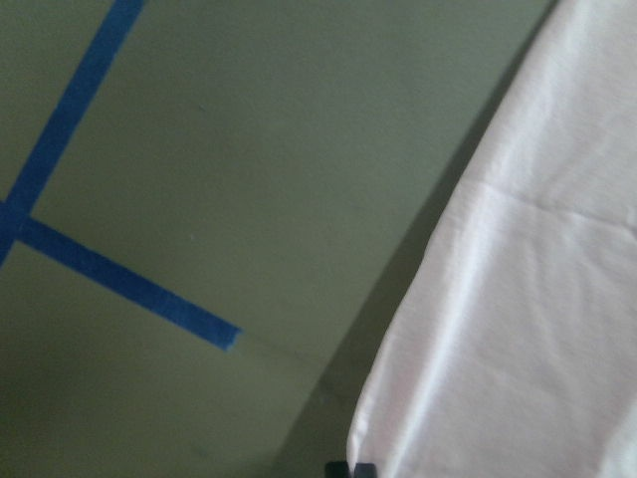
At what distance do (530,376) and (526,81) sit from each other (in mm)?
109

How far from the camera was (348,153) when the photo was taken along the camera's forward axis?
0.169 m

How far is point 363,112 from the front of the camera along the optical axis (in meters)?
0.168

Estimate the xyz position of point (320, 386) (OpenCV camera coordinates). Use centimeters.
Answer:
(0.1, 5.4, 17.2)

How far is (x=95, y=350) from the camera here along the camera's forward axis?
0.169m

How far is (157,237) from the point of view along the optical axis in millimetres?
168

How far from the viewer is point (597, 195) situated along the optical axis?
17.1cm

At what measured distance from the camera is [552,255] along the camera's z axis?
17.1 centimetres

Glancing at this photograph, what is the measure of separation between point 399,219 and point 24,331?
143mm

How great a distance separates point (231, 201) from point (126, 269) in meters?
0.045

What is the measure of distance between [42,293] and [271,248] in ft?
0.278

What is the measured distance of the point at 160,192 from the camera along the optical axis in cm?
16.8

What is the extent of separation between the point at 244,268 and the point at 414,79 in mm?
93

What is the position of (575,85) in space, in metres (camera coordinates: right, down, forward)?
(0.094, -0.057, 0.169)

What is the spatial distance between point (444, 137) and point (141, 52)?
0.372ft

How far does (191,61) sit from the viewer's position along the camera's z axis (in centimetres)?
16.6

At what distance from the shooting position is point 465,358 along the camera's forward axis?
172 mm

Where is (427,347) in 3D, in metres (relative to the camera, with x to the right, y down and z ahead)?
(0.040, 0.039, 0.171)
